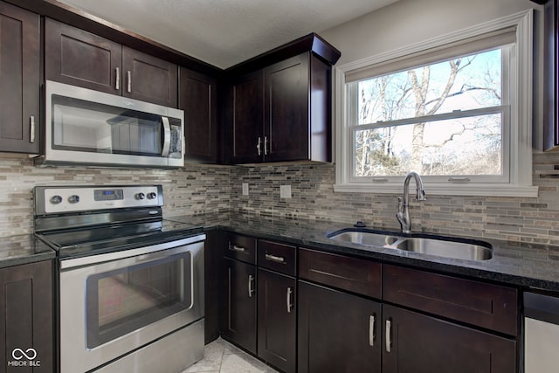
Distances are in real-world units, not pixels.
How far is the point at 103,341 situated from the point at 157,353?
1.18 feet

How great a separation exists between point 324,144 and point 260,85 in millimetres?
707

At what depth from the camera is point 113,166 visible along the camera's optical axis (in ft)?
5.56

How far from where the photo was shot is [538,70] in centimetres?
142

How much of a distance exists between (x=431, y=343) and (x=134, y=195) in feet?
6.81

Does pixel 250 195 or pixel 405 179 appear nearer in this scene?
pixel 405 179

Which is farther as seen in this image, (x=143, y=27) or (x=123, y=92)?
(x=143, y=27)

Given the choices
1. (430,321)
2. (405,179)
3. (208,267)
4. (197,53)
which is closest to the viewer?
(430,321)

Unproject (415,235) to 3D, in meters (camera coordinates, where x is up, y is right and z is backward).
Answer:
(-0.30, 0.85, -1.68)

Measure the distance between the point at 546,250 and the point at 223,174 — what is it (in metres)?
2.48

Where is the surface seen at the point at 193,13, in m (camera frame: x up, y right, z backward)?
(1.24, -0.62, -1.93)

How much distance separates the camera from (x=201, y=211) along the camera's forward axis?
2631 millimetres

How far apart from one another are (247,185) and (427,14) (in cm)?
199

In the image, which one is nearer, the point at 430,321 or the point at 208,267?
the point at 430,321

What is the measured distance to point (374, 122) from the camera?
6.72 feet

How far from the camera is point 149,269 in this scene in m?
1.62

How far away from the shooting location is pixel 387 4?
188 centimetres

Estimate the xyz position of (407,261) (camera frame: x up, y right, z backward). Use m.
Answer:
(-0.34, 0.57, -1.21)

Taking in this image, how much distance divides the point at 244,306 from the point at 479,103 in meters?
2.01

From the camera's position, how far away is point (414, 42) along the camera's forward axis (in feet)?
5.90

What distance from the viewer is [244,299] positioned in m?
1.93

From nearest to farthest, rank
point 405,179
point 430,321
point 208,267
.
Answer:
point 430,321 → point 405,179 → point 208,267

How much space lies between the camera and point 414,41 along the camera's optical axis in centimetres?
180
